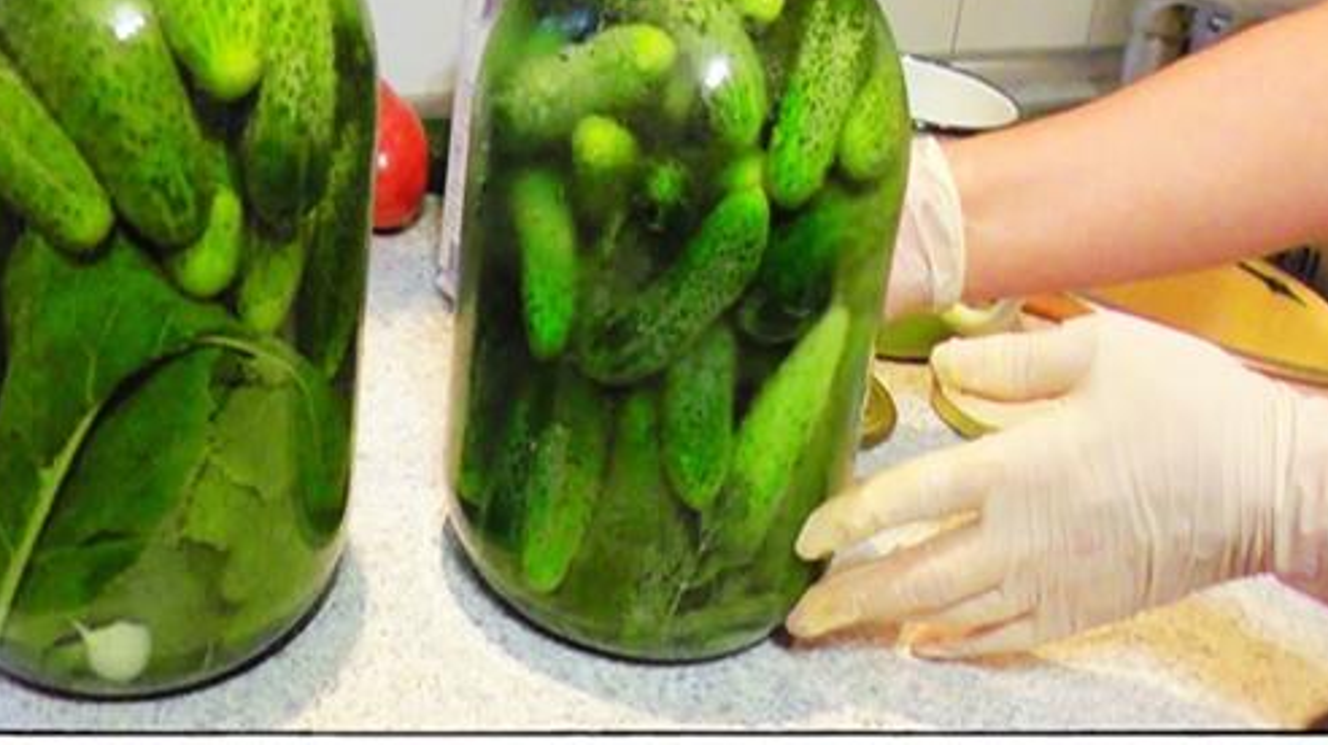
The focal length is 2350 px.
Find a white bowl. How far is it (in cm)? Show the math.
Pixel: (954, 98)
Edge pixels: (902, 76), (1018, 120)
Apparent span = √((1018 − 902)² + (120 − 76)²) = 124 px
True span ≈ 5.3 cm
Distance from the camera = focal length × true span / apparent span = 2350 × 5.3 / 124 = 100.4 cm
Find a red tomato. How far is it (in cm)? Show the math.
Pixel: (398, 163)
Edge pixels: (395, 93), (398, 228)
Apparent span = √((398 − 395)² + (228 − 93)²) = 135 px
True span ≈ 5.4 cm
Distance from the camera = focal length × true span / apparent span = 2350 × 5.4 / 135 = 94.0 cm
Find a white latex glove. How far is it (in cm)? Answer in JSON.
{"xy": [1113, 498], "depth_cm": 69.9}
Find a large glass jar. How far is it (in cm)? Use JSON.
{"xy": [133, 230], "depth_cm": 59.5}
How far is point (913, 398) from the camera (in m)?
0.870
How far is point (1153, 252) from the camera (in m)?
0.807
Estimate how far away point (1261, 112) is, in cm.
79.7
